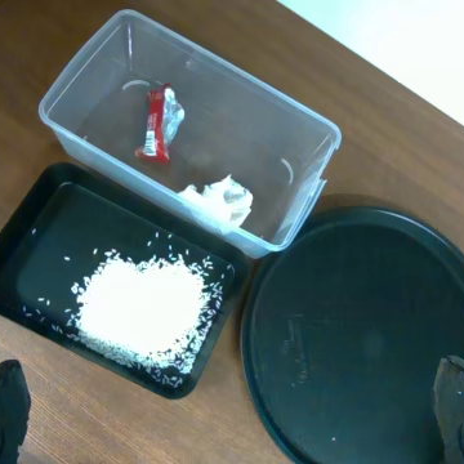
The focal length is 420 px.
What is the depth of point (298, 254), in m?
0.564
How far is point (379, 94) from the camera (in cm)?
67.8
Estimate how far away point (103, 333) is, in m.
0.487
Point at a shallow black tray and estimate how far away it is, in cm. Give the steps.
Location: (80, 214)
Edges: (8, 223), (219, 333)
Apparent span = √((219 − 8)² + (333 − 223)²) = 238 px
Actual span ≈ 27.6 cm
Distance = focal length × actual span ÷ apparent span = 420 × 27.6 ÷ 238 = 48.7 cm
